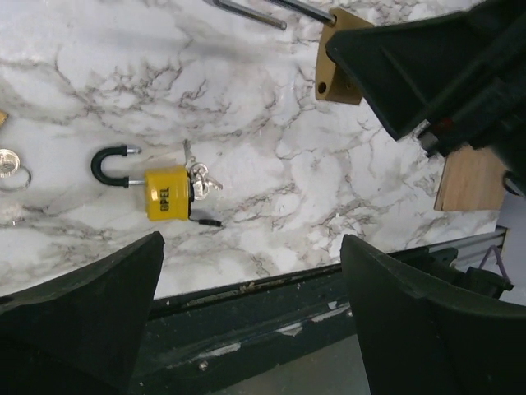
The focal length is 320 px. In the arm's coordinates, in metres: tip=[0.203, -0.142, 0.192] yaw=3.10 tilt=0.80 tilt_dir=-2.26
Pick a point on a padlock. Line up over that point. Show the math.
Padlock: at (168, 188)
Going straight down, the gripper lands at: (162, 183)
Gap right in the image: about 0.005 m
Gap up in the image: about -0.005 m
Image right, in the arm's axes = (cos(yaw), sin(yaw)) = (cos(3.10), sin(3.10)) = (-0.999, 0.042)
Image up, in the arm's axes = (-sin(yaw), cos(yaw)) = (-0.042, -0.999)
Move = gap right * image right + gap up * image up = 0.005 * (-0.999, 0.042) + (-0.005) * (-0.042, -0.999) = (-0.005, 0.005) m
Target = tip + move = (0.203, -0.142) + (-0.005, 0.005) = (0.198, -0.137) m
Length of the move = sqrt((-0.005)^2 + 0.005^2) = 0.007 m
Lined up already (within 0.02 m)? 0.007 < 0.02, so yes
